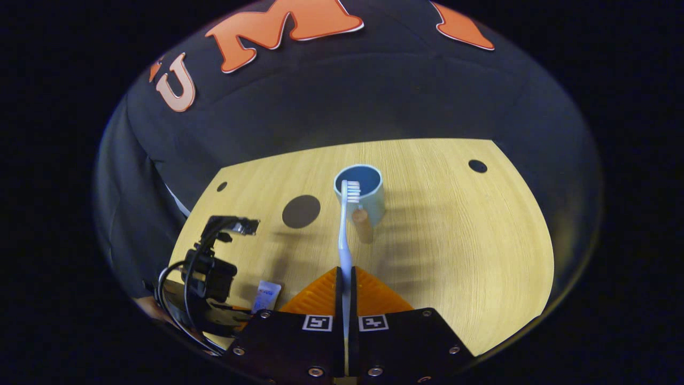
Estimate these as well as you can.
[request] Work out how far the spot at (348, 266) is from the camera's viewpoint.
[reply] 13.8 cm
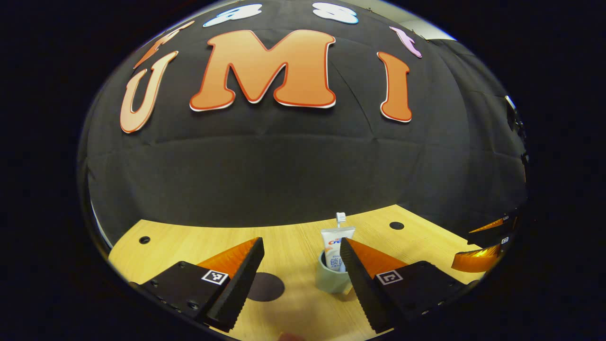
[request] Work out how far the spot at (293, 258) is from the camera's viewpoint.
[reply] 34.5 cm
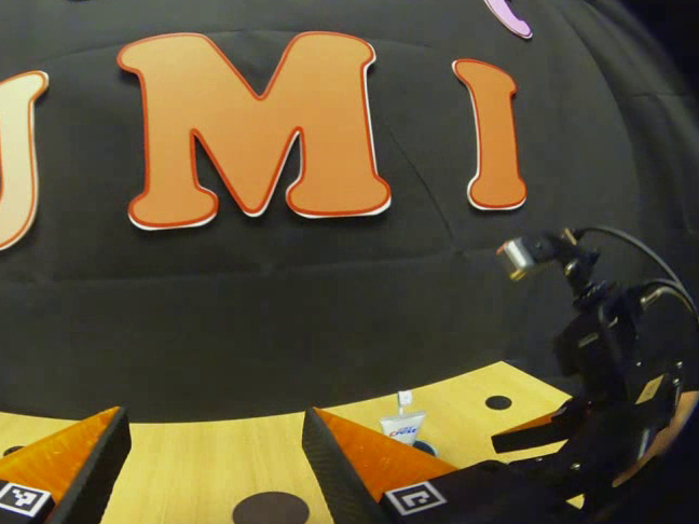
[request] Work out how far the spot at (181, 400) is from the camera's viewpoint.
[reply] 49.5 cm
